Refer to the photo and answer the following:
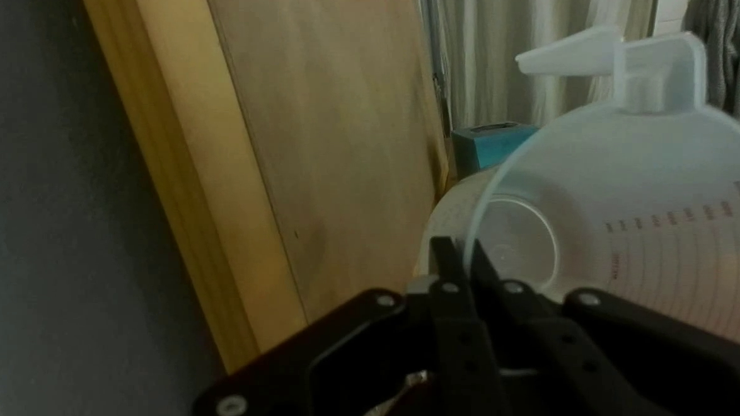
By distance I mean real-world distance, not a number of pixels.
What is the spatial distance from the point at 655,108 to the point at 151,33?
0.179 metres

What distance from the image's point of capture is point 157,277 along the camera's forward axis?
27.8cm

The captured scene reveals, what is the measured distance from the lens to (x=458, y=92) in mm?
1667

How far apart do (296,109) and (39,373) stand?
0.581 ft

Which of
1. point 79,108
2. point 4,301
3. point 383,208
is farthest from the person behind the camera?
point 383,208

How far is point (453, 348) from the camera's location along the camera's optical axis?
0.094m

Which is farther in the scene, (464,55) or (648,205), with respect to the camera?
(464,55)

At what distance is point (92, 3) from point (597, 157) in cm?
20.5

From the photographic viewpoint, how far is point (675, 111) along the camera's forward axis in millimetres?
165

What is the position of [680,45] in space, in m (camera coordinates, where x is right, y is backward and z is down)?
(0.103, -0.154, -0.054)

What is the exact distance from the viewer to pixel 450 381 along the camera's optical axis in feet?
0.276

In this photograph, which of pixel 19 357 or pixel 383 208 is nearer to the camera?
pixel 19 357

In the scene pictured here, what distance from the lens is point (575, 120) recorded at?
0.583 feet

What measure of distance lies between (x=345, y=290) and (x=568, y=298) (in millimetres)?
196

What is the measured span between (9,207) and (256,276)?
11.0cm

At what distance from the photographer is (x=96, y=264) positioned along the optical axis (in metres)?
0.240

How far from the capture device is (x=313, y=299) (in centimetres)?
25.4

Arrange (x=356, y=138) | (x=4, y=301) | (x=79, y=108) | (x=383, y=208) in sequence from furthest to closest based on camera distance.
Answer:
(x=383, y=208), (x=356, y=138), (x=79, y=108), (x=4, y=301)

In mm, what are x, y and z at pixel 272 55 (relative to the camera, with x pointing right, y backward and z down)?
(-51, -245, -80)

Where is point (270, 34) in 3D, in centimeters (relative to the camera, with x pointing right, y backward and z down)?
(-5.3, -24.5, -9.1)

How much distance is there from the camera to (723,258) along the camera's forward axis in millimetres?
194

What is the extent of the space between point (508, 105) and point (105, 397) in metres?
1.629

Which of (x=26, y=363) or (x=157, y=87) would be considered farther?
(x=26, y=363)
